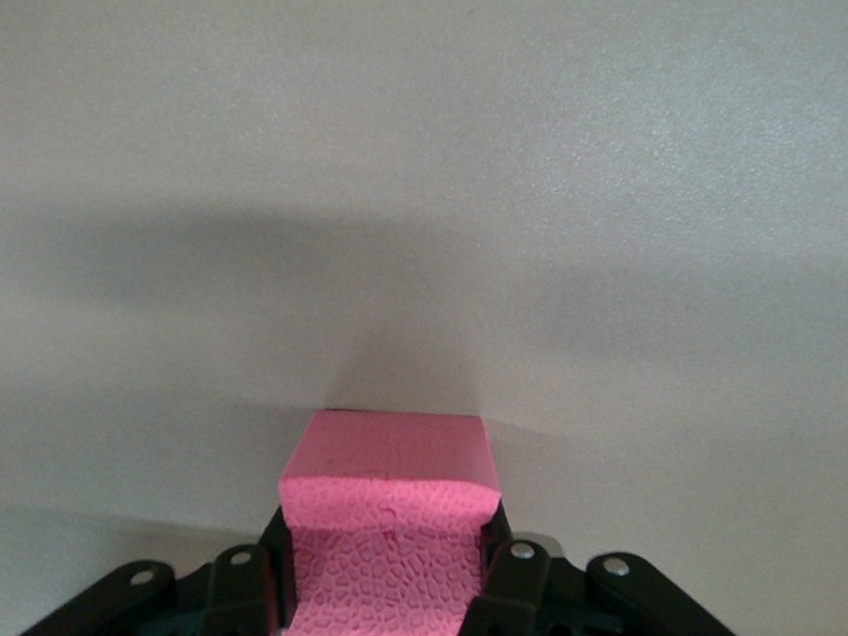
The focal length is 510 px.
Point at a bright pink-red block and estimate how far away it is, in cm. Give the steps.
Location: (390, 496)
Opposite edges: (288, 523), (485, 523)
Span in pixels = 485 - 288 = 197 px
Actual span ≈ 5.1 cm
Depth = focal length · actual span / span in pixels = 510 · 5.1 / 197 = 13.2 cm
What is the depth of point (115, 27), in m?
0.160
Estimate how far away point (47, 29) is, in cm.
16.1
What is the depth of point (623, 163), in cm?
16.0
